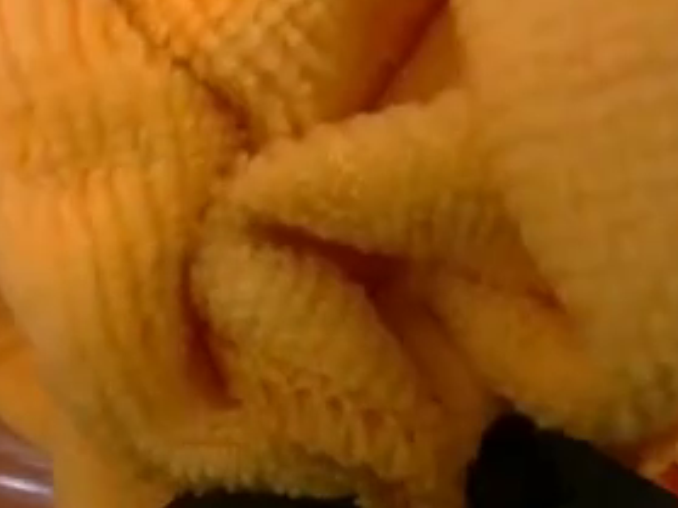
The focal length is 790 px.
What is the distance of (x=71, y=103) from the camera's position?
0.067 m

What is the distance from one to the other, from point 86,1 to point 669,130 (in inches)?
2.00

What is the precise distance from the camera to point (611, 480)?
6.4cm

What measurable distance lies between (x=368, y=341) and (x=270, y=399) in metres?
0.011

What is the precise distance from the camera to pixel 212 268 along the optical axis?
7.3 cm

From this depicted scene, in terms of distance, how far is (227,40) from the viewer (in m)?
0.069

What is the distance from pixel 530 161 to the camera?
7.0 cm

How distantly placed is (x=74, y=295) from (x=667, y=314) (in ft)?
0.171

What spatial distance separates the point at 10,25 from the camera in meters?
0.065

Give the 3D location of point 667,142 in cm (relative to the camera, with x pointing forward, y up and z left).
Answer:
(6.7, 0.9, -2.7)

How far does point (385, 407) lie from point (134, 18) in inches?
1.65

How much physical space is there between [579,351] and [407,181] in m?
0.023

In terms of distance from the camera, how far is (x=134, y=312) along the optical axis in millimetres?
70

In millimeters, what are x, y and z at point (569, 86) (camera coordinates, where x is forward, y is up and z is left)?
(68, 14, -20)

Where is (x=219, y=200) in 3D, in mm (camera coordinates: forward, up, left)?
(73, 5, 11)

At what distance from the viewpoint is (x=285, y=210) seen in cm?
7.3

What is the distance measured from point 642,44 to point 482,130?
0.049 feet

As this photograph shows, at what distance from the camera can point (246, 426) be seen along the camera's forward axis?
7.1 centimetres
